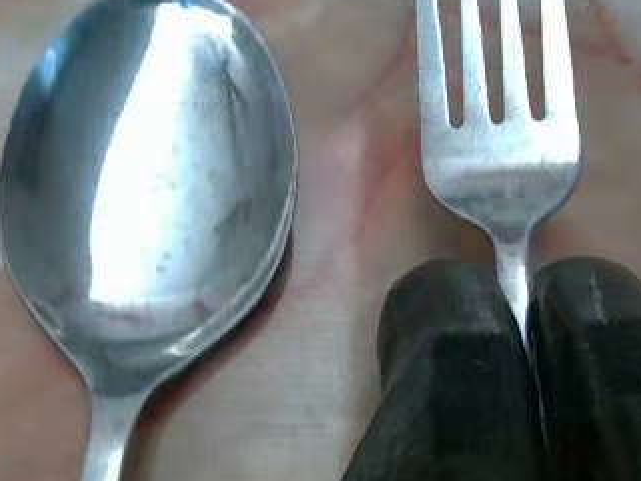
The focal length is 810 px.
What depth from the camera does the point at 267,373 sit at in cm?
11.1

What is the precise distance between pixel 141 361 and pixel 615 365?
60mm

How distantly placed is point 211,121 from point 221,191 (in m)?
0.010

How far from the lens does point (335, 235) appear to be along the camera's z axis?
0.125m

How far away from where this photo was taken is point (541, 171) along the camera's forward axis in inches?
5.18

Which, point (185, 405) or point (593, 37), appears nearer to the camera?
point (185, 405)

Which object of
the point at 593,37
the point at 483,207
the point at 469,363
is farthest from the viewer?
the point at 593,37

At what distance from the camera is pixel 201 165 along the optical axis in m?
0.110

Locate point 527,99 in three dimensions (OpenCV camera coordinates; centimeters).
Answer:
(3.8, -2.6, 14.7)

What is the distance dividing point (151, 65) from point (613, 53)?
9.1 centimetres

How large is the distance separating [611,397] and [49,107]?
83mm

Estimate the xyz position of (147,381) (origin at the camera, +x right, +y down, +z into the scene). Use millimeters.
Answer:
(-22, 18, 104)

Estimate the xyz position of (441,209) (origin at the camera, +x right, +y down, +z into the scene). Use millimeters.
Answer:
(20, -5, 133)

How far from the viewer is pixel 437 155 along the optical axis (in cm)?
13.4

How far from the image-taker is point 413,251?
0.408 ft

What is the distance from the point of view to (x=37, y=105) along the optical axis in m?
0.114

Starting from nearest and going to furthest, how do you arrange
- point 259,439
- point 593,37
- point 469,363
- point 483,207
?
point 469,363
point 259,439
point 483,207
point 593,37

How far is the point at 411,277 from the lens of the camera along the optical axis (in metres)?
0.105

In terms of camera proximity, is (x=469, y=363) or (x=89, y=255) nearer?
(x=469, y=363)

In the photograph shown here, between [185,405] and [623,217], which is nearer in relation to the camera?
[185,405]

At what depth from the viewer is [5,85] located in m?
0.140

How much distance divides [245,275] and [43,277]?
2.6cm
